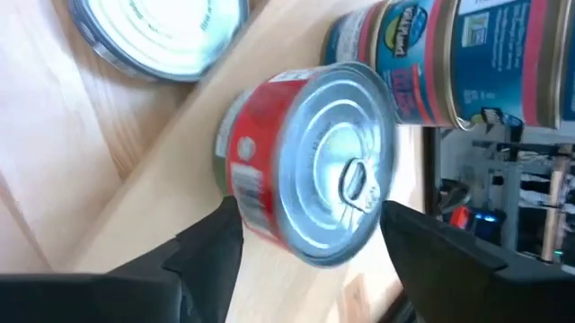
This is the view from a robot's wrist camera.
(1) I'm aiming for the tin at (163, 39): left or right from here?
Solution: left
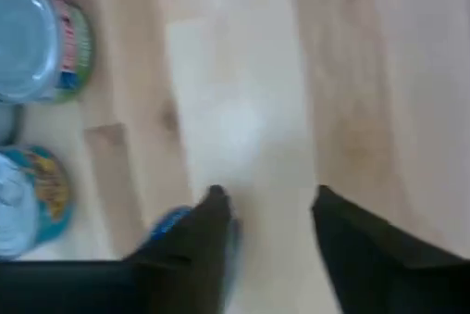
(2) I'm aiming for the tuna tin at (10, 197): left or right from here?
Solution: left
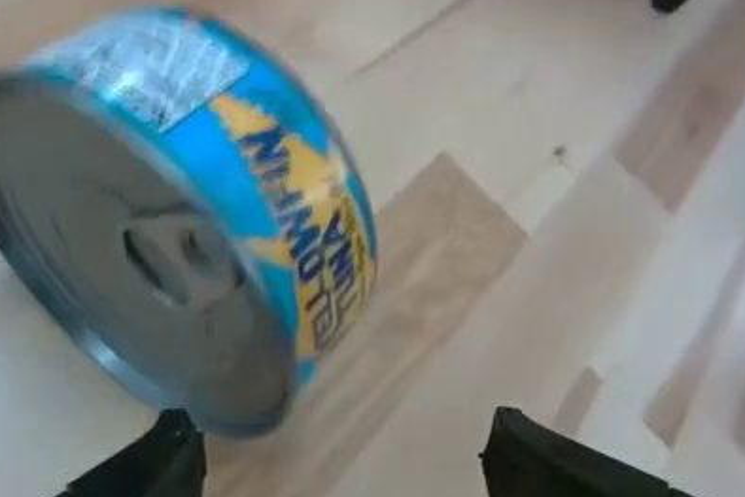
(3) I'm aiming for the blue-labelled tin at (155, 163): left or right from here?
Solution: left
